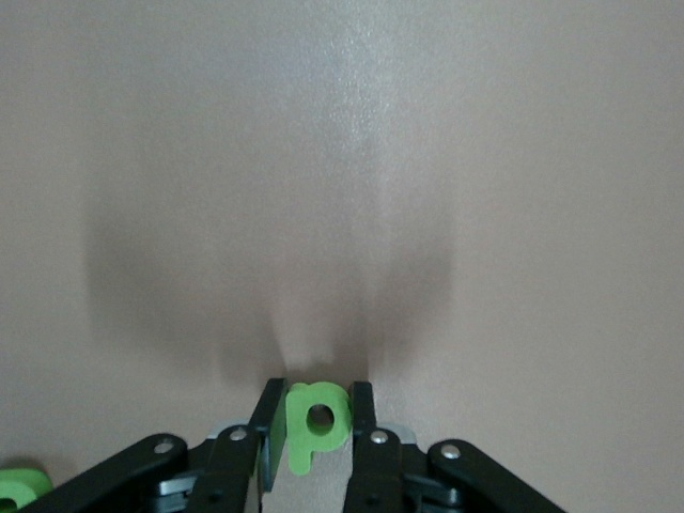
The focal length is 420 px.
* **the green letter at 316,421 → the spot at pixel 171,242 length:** 9cm
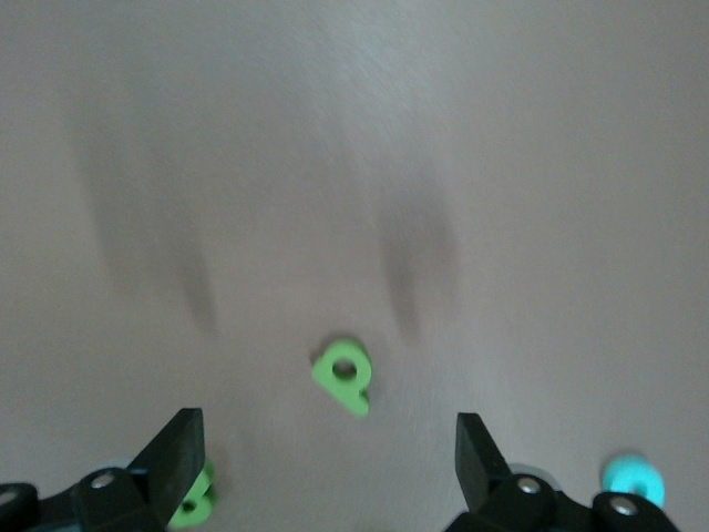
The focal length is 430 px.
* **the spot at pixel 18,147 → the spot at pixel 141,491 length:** 17cm
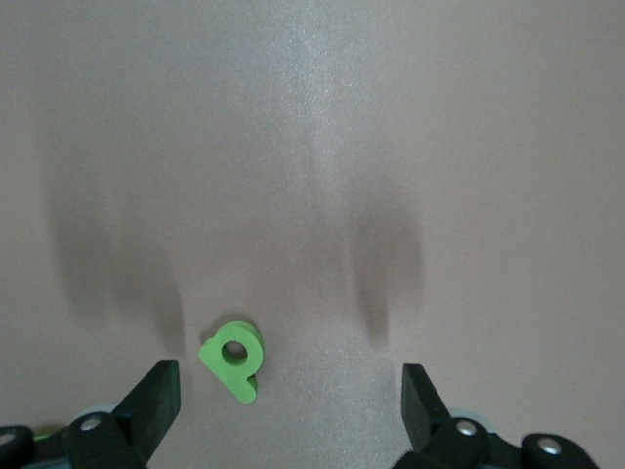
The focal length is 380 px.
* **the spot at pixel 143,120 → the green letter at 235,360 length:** 11cm
